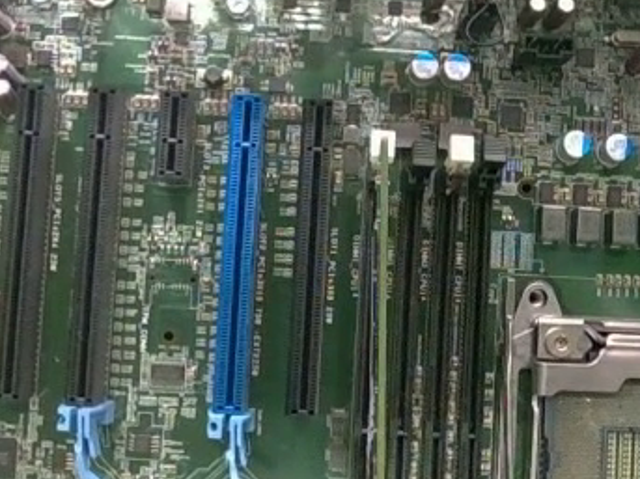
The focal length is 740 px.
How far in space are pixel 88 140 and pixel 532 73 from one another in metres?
0.132

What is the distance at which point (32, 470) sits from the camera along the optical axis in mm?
211

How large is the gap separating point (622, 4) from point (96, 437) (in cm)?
20.0

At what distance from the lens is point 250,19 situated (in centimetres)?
22.2

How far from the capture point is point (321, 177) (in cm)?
21.5

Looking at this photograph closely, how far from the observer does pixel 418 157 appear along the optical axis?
20.0 cm

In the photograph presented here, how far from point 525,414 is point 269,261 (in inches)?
3.40

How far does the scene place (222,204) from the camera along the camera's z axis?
0.217 metres

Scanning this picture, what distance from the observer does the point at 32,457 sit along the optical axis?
21.1 cm

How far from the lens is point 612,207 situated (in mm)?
216

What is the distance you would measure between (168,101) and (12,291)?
0.069m

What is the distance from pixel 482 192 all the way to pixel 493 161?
16 millimetres

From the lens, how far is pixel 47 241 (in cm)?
21.5

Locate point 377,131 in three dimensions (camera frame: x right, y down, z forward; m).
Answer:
(0.016, -0.029, 0.201)

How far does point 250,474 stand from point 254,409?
0.062 feet

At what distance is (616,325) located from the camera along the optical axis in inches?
8.32

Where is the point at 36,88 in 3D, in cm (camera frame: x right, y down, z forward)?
(-8.0, -4.3, 20.9)

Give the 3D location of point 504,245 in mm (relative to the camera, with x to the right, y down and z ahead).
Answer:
(55, 2, 216)
